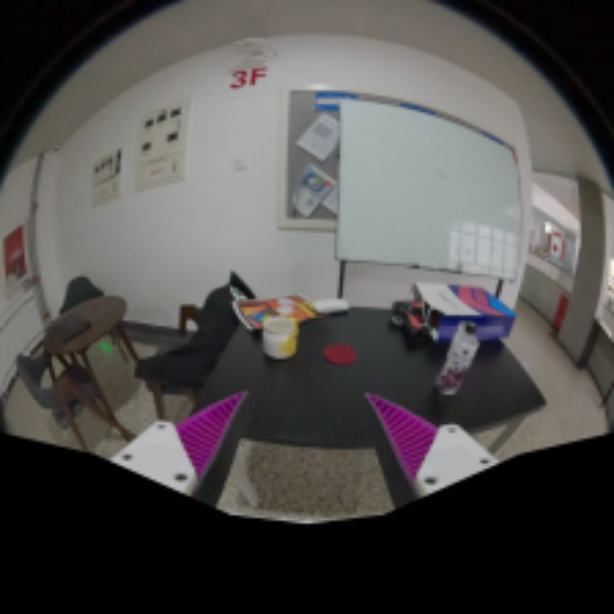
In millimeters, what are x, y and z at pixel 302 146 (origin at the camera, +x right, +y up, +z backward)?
(-28, 1006, -1270)

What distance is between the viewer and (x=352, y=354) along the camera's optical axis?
0.653m

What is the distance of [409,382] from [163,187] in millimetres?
1965

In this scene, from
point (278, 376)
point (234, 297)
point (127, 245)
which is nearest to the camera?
point (278, 376)

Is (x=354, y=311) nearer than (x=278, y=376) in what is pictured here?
No

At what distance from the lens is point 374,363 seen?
62.4cm

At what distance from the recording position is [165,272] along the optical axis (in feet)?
5.710

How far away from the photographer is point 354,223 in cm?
108.8

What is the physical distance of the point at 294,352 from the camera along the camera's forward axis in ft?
2.169

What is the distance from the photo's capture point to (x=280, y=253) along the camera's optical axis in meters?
1.614

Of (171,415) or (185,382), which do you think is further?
(171,415)

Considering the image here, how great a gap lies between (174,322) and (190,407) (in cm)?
92.0

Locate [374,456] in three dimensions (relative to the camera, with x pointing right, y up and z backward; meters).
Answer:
(0.368, -0.829, -1.096)

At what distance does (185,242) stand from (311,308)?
1286 mm

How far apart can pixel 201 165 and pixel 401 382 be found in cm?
173.7

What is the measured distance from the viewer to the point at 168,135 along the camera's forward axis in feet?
3.998

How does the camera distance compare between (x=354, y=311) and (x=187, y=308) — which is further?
(x=187, y=308)

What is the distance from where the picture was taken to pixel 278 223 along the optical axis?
1.502 meters

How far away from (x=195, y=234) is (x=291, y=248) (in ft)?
2.407

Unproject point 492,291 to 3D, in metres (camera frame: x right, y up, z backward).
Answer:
(1.501, 0.116, -1.512)

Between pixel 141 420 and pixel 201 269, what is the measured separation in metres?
1.209

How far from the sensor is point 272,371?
23.06 inches

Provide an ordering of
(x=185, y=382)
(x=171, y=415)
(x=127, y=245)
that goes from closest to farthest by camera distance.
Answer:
(x=185, y=382) < (x=171, y=415) < (x=127, y=245)
